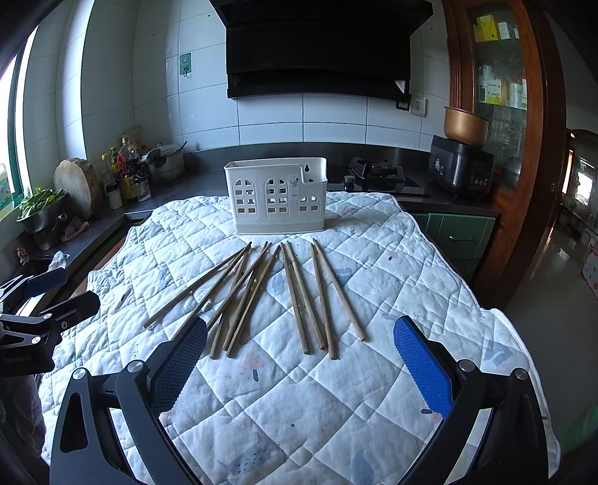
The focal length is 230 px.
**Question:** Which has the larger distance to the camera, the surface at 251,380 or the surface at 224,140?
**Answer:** From the camera's viewpoint, the farther of the surface at 251,380 and the surface at 224,140 is the surface at 224,140.

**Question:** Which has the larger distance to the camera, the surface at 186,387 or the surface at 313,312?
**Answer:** From the camera's viewpoint, the farther of the surface at 186,387 and the surface at 313,312 is the surface at 313,312.

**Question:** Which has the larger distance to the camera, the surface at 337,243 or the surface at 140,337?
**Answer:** From the camera's viewpoint, the farther of the surface at 337,243 and the surface at 140,337 is the surface at 337,243.

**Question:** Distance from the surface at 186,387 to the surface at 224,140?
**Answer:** From the surface at 224,140 to the surface at 186,387 it is 117.2 cm.

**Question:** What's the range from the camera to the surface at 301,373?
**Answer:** From the lens, the surface at 301,373 is about 22.0 cm away.

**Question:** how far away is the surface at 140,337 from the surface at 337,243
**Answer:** The estimated distance from the surface at 140,337 to the surface at 337,243 is 37.1 cm.

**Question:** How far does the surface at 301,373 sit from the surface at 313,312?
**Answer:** Between the surface at 313,312 and the surface at 301,373, the distance is 8.5 cm.

